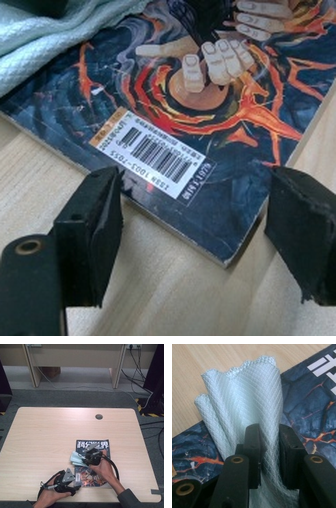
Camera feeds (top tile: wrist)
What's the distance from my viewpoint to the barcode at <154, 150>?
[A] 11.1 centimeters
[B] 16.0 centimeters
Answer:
[A] 11.1 centimeters
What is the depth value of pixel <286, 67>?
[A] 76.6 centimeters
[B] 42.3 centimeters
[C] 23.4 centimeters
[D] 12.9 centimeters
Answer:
[D] 12.9 centimeters
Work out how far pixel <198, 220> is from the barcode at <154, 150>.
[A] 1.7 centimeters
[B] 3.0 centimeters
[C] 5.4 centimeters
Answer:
[B] 3.0 centimeters
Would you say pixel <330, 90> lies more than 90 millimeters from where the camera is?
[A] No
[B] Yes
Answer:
[B] Yes
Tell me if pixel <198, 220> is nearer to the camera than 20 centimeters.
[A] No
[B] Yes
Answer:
[B] Yes
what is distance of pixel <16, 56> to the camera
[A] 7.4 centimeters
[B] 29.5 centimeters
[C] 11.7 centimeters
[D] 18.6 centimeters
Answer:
[C] 11.7 centimeters
